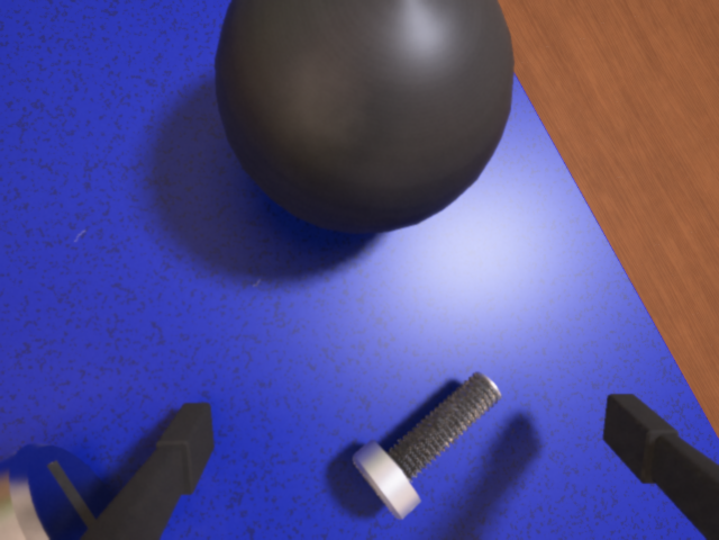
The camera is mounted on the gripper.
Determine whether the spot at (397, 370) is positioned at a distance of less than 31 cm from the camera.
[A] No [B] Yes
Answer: [B] Yes
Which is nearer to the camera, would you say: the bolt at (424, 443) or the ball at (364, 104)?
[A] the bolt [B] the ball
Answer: [B] the ball
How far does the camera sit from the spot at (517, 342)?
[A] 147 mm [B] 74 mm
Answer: [A] 147 mm
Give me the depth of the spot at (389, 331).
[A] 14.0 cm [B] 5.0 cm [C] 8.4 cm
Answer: [A] 14.0 cm
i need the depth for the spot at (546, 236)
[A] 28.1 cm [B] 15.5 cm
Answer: [B] 15.5 cm
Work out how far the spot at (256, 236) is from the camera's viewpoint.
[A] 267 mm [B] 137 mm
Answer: [B] 137 mm
